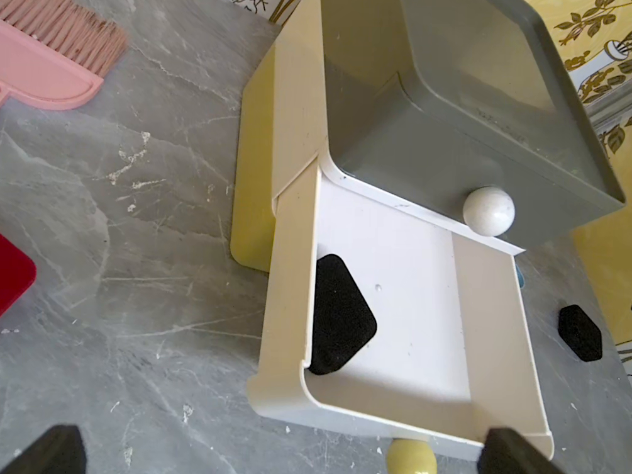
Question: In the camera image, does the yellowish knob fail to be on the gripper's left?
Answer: yes

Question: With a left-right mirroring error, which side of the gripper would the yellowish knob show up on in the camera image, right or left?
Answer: left

